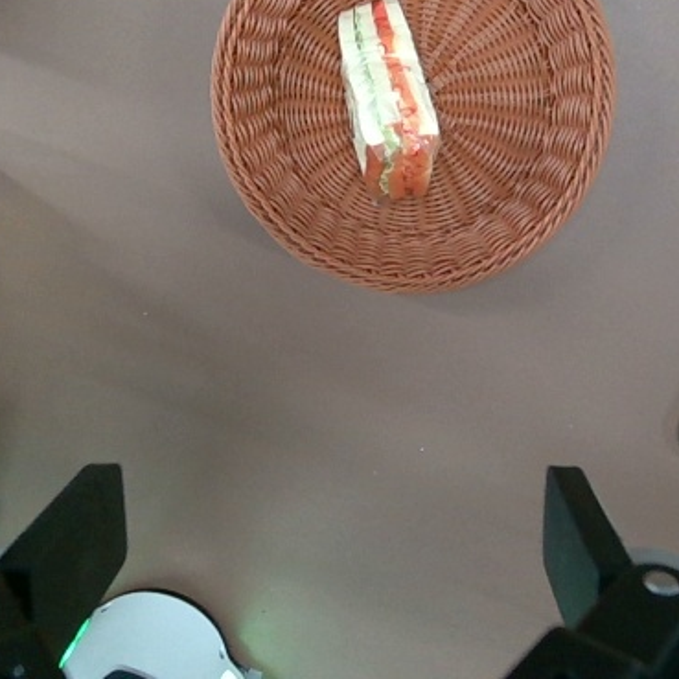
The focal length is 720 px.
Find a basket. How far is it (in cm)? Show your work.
Position in the image: (278, 203)
Edges: (212, 87), (615, 87)
Span in pixels = 615 - 212 = 403 px
Real span ~ 29.1 cm
Distance from the camera = focal length * real span / span in pixels = 720 * 29.1 / 403 = 52.0 cm
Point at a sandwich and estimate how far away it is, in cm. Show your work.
Position in the image: (389, 100)
Edges: (348, 105), (430, 90)
Span in pixels = sqrt((430 - 348)**2 + (105 - 90)**2) = 83 px
Real span ~ 5.4 cm
Distance from the camera = focal length * real span / span in pixels = 720 * 5.4 / 83 = 46.8 cm
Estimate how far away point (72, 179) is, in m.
0.610
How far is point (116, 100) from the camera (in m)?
0.591
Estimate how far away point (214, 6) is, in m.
0.567
